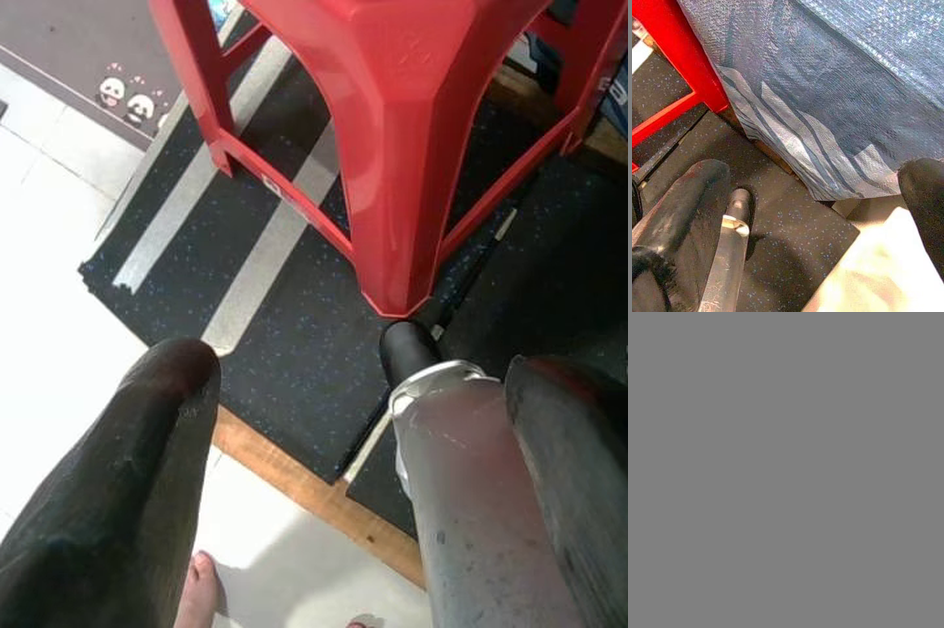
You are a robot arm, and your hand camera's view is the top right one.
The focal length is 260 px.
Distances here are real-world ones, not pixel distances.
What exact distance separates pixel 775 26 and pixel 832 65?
0.05m

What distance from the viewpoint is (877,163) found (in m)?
0.26

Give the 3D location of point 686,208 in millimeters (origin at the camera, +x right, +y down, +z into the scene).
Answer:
(-24, 12, 62)

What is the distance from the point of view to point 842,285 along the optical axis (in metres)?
0.60

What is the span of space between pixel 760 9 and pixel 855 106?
0.10 meters

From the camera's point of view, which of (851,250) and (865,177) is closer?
(865,177)

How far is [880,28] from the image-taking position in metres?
0.15

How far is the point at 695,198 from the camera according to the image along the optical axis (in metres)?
0.07

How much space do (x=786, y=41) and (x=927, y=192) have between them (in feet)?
0.54

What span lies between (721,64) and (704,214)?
0.934 ft

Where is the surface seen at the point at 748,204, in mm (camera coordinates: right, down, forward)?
(-89, 108, 587)

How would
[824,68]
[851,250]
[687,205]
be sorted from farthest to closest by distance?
[851,250] → [824,68] → [687,205]

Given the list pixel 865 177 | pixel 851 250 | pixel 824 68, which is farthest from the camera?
pixel 851 250

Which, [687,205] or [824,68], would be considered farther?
[824,68]

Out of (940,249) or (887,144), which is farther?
(887,144)

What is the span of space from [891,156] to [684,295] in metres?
0.21

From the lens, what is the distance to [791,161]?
0.45 m

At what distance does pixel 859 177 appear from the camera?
0.30 m

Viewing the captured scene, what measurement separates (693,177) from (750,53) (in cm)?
20.6

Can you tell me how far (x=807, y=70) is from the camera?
214mm

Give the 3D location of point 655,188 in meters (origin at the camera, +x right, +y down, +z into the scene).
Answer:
(-0.315, 0.078, 0.612)

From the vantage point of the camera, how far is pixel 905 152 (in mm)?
219

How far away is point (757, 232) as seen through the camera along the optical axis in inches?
24.27
